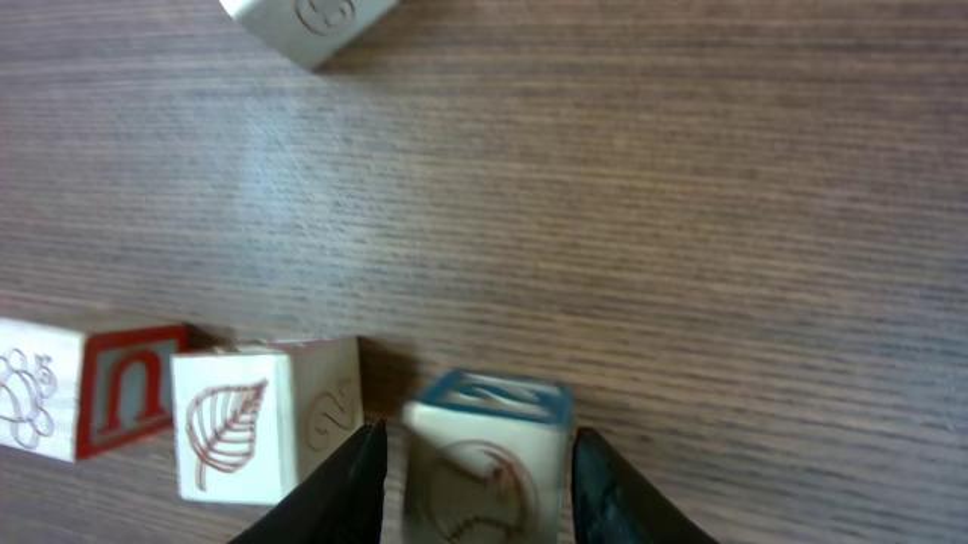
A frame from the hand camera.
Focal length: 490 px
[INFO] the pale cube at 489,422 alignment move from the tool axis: right 0.2 centimeters; up 1.6 centimeters
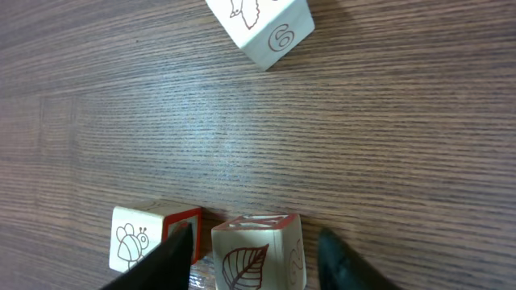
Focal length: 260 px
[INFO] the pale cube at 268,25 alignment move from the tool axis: right 0.5 centimeters; up 7.1 centimeters
